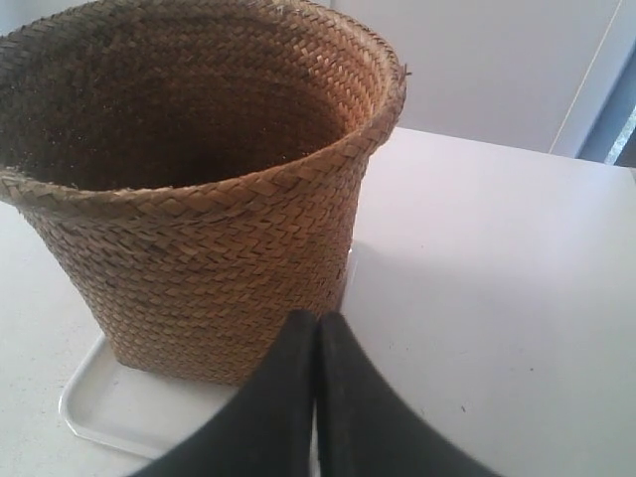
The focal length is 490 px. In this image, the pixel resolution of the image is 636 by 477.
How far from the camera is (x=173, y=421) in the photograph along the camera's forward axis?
376 mm

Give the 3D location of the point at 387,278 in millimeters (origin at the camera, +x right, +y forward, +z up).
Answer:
(71, 493, -62)

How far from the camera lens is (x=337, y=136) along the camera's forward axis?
0.410 meters

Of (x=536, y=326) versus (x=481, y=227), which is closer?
(x=536, y=326)

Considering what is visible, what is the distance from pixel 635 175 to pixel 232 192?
2.043 feet

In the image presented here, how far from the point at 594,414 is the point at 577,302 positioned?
11.8 cm

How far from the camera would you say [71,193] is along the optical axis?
0.677ft

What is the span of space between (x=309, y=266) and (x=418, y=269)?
0.229 meters

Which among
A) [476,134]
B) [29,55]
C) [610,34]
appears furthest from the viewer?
[476,134]

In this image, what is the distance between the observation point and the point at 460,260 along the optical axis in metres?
0.516

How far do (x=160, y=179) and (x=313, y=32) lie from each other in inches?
8.09

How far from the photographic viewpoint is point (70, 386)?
395 mm

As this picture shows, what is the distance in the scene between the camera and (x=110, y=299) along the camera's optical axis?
0.305 m

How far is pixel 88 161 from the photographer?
397mm

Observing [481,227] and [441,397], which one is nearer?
[441,397]

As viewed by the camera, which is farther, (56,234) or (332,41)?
(332,41)

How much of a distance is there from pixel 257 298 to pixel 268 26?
0.231m

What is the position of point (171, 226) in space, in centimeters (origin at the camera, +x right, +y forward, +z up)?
(-6.8, 23.1, -0.4)

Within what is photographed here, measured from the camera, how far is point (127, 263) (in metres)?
0.264

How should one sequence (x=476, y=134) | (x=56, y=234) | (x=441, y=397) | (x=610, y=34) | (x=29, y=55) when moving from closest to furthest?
(x=56, y=234) < (x=29, y=55) < (x=441, y=397) < (x=610, y=34) < (x=476, y=134)

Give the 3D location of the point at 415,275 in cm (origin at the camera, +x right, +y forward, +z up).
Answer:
(10.1, 49.8, -5.9)

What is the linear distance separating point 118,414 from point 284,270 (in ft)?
0.653

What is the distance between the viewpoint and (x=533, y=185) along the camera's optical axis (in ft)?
2.030
